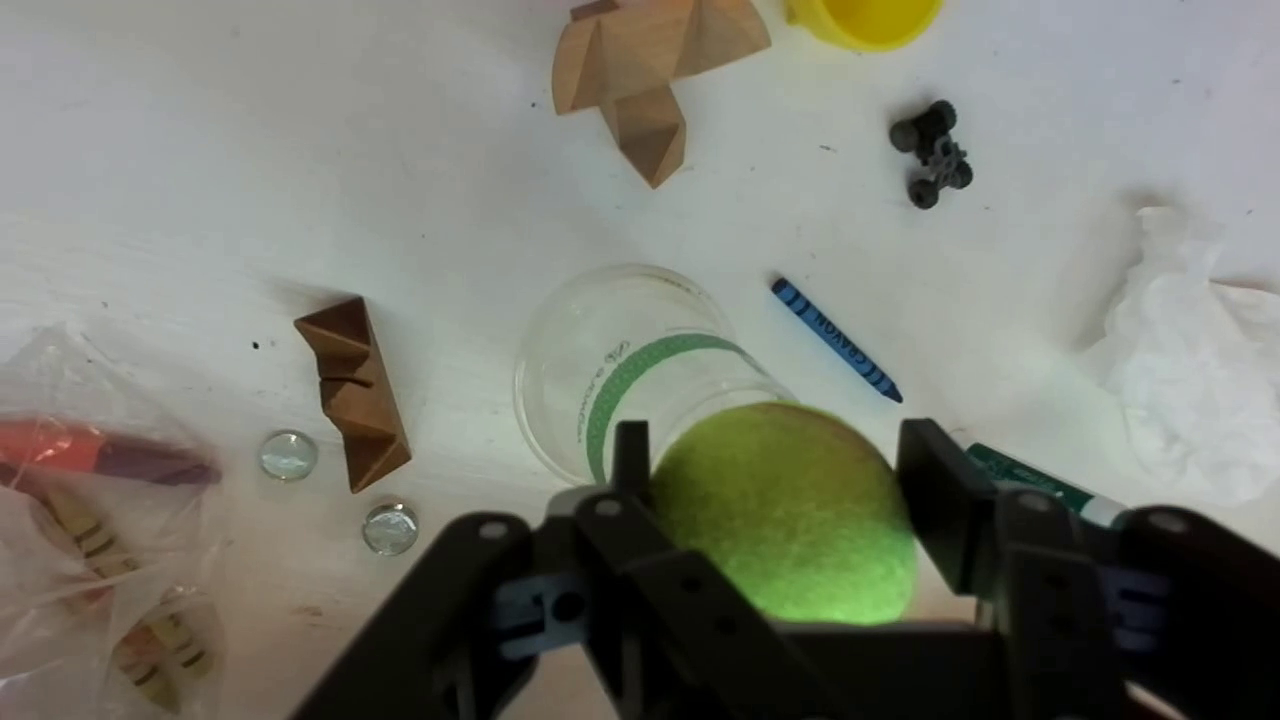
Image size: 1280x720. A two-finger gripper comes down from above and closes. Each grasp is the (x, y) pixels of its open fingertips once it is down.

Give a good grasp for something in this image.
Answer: [[294, 407], [422, 374]]

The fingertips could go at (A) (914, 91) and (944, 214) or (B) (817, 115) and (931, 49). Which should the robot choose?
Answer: A

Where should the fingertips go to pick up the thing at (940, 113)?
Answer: [[882, 180], [971, 131]]

